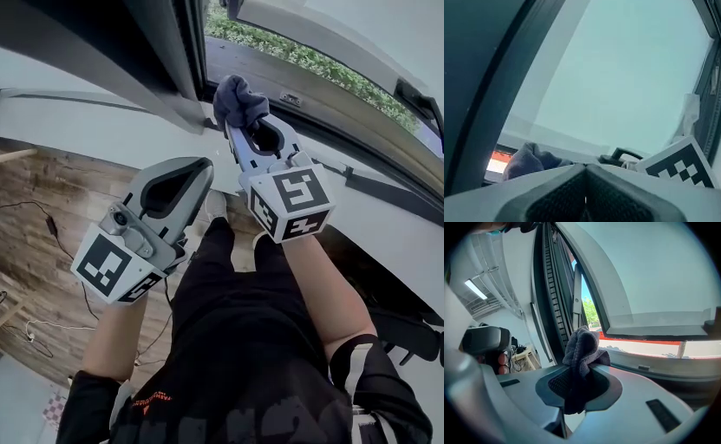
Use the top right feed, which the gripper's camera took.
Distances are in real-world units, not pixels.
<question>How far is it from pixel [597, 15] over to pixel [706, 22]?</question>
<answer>~0.637 meters</answer>
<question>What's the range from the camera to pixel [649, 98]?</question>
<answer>~0.557 meters</answer>
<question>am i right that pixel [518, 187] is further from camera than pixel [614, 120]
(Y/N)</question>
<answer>N</answer>
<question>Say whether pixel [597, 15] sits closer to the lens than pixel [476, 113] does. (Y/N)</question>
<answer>N</answer>
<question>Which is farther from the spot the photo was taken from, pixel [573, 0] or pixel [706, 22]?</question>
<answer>pixel [706, 22]</answer>
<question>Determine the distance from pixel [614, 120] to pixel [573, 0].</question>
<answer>~0.364 meters</answer>
